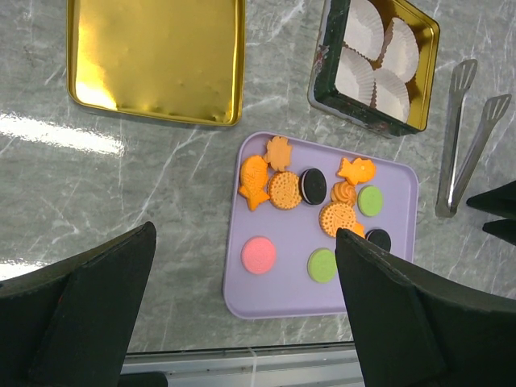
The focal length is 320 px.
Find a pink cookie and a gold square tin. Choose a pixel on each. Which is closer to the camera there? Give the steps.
Pink cookie: pixel (259, 251), depth ≈ 37.5 cm
Gold square tin: pixel (164, 60), depth ≈ 33.4 cm
Comparison: 33.4 < 37.5
Closer: gold square tin
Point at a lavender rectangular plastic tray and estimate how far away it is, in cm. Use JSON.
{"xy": [284, 292], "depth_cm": 39.6}
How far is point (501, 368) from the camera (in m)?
0.053
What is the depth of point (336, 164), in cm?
43.4
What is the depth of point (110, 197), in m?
0.313
